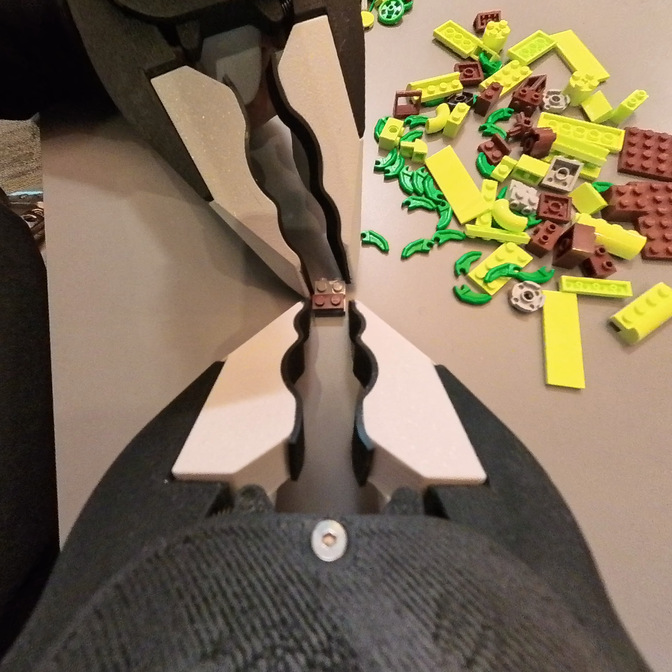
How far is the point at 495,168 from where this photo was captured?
17.5cm

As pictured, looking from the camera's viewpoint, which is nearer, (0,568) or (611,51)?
(0,568)

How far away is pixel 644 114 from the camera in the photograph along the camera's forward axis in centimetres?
19.0

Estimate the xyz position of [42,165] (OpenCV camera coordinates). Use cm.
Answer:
(-19.3, -11.3, 19.4)

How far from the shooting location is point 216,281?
0.168m

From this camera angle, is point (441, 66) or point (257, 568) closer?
point (257, 568)

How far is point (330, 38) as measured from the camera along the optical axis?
110mm

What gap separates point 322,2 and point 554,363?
0.176m

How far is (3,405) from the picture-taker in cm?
13.6

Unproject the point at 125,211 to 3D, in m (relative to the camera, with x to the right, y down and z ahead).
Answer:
(-0.129, -0.076, 0.182)

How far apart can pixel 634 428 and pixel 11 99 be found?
1.317ft

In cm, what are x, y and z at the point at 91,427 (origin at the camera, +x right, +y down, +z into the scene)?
(-12.0, 4.5, 14.8)

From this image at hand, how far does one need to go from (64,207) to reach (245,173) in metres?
0.149

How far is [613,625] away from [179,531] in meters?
0.070

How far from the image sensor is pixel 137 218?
181 mm

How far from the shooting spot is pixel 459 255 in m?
0.167

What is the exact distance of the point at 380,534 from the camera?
5.1 cm

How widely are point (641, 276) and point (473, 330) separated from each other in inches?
3.68

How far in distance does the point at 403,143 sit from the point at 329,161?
81mm

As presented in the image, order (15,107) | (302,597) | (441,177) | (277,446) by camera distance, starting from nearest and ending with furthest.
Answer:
(302,597) → (277,446) → (441,177) → (15,107)

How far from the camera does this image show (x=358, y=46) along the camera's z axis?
0.114 meters

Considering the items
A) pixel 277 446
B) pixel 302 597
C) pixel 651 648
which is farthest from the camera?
pixel 651 648

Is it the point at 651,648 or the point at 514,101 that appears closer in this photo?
the point at 651,648
